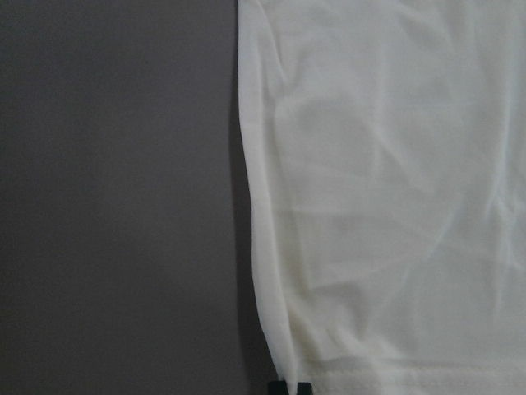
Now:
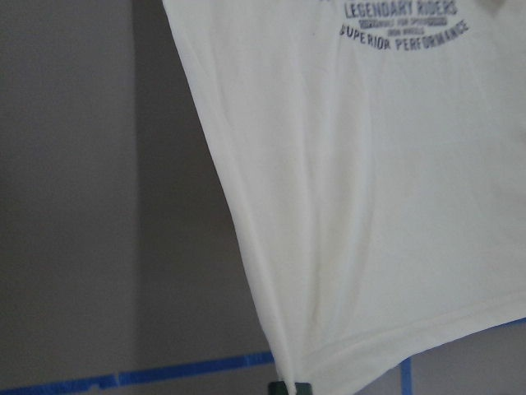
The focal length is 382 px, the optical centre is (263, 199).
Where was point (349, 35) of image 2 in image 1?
out of view
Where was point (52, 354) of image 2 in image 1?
out of view
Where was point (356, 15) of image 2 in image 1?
out of view
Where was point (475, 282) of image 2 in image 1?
out of view
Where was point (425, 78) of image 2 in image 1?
out of view
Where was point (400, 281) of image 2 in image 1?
out of view
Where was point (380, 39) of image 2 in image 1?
out of view
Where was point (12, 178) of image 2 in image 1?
[5, 242]
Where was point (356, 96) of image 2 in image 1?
out of view
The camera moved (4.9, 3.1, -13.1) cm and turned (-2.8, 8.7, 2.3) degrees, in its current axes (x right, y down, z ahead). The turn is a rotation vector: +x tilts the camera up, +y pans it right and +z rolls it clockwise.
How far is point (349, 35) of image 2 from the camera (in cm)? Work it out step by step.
Same point in image 1: out of view, so can't triangulate
Depth ≈ 31.1 cm
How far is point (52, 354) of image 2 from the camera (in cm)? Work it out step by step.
Same point in image 1: out of view, so can't triangulate
Depth ≈ 27.8 cm
